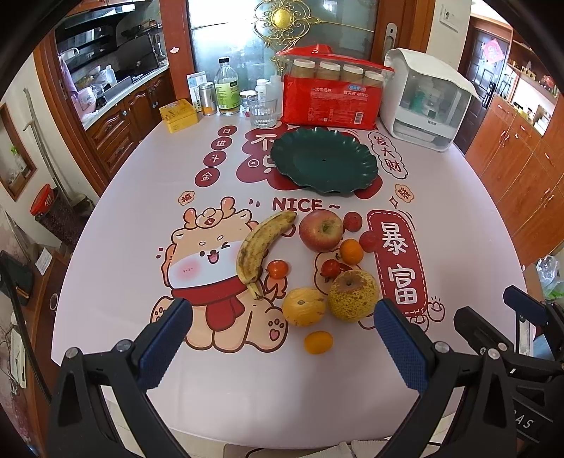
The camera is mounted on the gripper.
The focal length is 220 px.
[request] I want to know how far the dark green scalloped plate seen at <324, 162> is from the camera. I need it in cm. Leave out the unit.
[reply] 44.2
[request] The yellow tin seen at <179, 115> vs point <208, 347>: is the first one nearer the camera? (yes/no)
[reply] no
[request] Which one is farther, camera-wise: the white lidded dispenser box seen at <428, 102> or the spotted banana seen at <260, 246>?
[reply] white lidded dispenser box
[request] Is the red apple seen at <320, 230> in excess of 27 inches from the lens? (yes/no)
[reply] no
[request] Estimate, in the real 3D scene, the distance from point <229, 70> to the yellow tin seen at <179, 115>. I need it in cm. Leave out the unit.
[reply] 20.0
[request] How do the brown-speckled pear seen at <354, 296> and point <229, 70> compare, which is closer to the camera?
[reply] brown-speckled pear seen at <354, 296>
